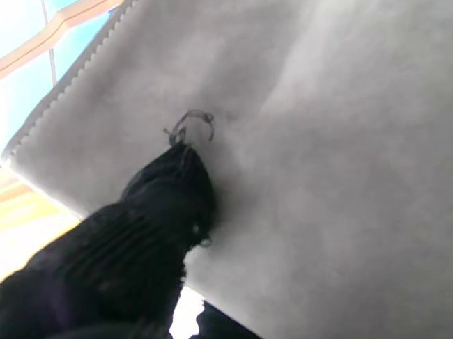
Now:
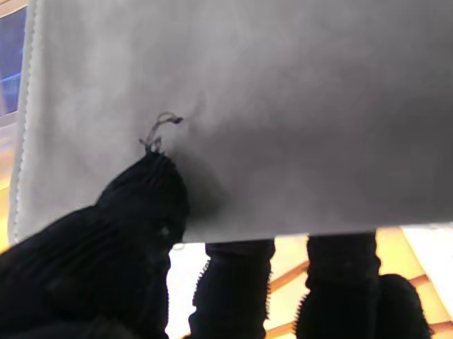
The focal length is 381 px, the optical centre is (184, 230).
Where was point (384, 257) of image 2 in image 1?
out of view
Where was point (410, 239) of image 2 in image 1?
out of view
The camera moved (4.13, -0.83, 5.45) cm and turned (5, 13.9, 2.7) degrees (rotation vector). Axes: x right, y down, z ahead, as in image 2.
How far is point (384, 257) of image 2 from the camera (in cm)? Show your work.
Same point in image 1: out of view, so can't triangulate
Estimated depth ~ 49.2 cm
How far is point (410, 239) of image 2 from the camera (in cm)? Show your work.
Same point in image 1: out of view, so can't triangulate
Estimated depth ~ 48.4 cm
